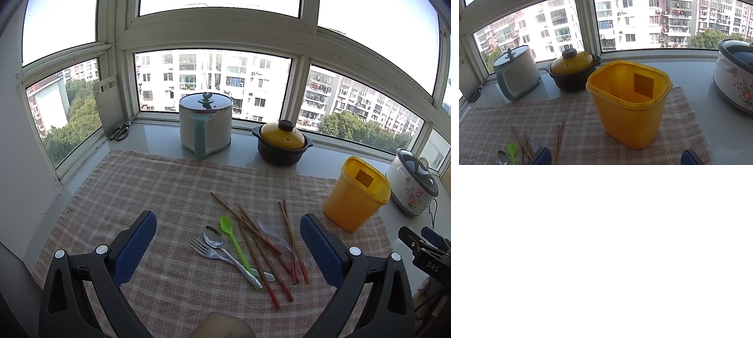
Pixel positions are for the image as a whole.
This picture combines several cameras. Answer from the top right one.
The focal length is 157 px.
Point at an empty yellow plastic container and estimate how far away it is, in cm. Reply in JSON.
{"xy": [629, 104], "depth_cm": 22.4}
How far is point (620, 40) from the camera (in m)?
0.619
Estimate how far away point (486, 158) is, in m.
0.316
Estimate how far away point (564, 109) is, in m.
0.442
